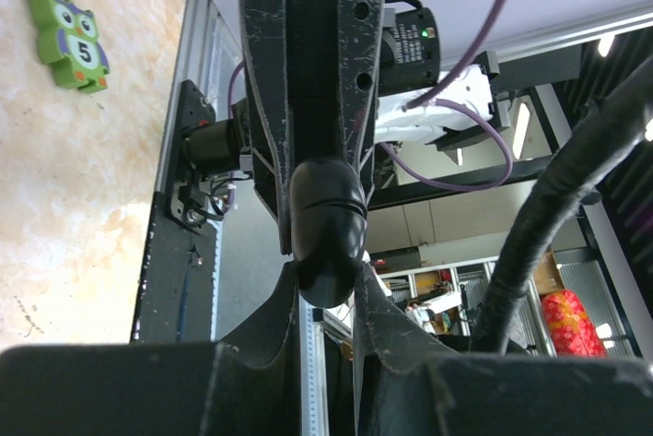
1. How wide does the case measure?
2.3 cm
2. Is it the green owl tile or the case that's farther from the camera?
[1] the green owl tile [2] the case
[1]
